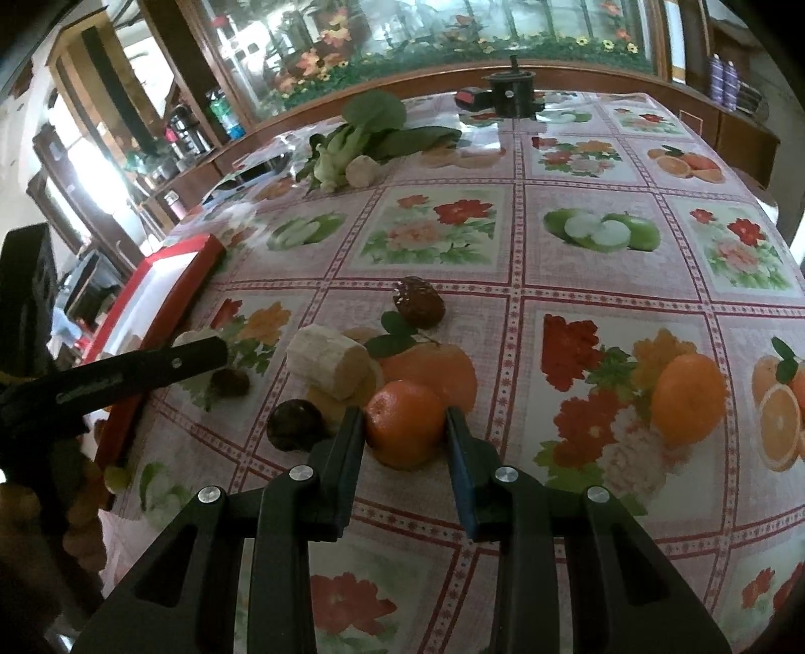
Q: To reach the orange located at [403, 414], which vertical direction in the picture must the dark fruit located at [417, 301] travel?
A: Down.
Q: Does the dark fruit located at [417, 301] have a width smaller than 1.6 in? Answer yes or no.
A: Yes.
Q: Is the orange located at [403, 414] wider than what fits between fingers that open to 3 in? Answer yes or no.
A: No.
